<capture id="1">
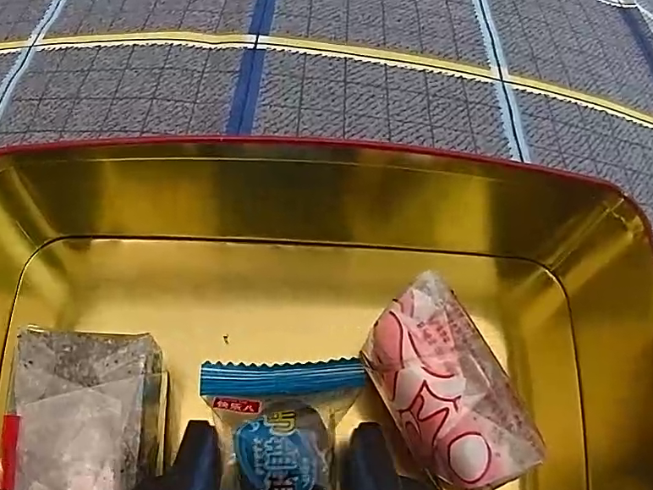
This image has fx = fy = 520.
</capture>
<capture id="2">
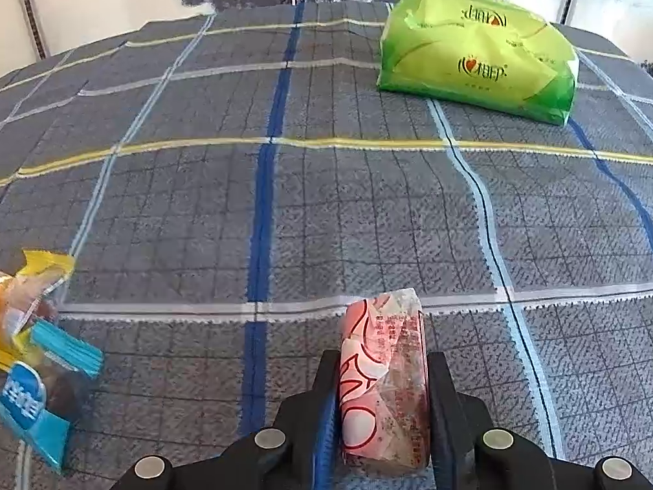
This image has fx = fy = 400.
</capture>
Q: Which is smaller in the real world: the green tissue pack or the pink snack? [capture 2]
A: the pink snack
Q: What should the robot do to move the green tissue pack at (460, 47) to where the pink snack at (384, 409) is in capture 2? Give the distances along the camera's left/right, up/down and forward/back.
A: left: 5.0 cm, then down: 17.4 cm, then back: 12.7 cm
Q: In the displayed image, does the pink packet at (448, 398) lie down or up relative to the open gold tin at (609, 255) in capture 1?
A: down
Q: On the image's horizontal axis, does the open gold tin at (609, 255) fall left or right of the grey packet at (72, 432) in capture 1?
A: right
